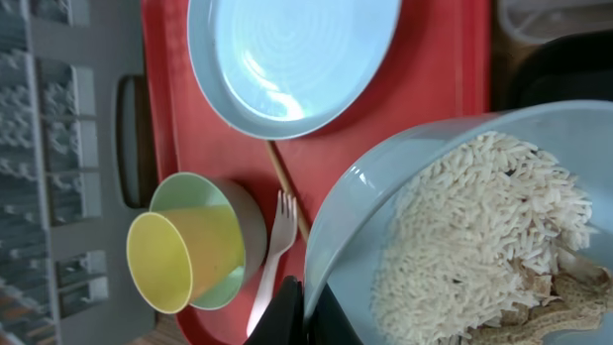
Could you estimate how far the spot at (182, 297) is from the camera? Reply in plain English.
Its depth is about 24.1 cm.
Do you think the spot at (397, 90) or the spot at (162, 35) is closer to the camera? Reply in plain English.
It looks like the spot at (397, 90) is nearer.
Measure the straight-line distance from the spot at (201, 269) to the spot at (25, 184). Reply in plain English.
That's roughly 41.2 cm.
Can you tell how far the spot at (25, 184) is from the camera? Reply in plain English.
That's 45.9 cm.
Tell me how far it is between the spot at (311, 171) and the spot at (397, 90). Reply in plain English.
It comes to 9.0 cm.
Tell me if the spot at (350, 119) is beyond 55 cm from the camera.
no
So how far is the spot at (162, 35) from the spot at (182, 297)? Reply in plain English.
Looks like 25.6 cm.
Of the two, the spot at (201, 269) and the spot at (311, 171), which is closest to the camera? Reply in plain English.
The spot at (201, 269), I think.
